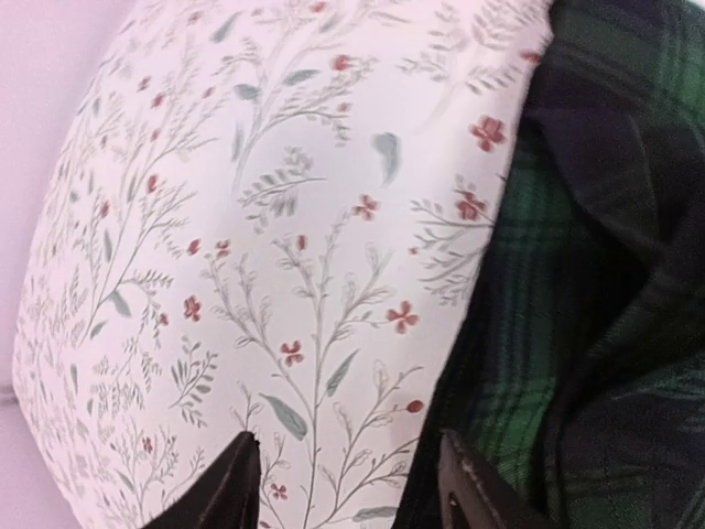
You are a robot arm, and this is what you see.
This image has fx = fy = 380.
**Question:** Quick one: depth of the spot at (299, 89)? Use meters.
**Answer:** 0.202 meters.

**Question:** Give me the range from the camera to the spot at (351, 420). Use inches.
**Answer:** 6.8 inches.

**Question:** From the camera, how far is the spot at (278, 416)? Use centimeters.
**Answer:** 19.1 centimeters.

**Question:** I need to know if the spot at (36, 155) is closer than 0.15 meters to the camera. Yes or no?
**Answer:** No.

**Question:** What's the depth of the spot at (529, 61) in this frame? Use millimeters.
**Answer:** 149 millimeters.

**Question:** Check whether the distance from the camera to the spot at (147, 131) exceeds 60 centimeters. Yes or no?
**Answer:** No.

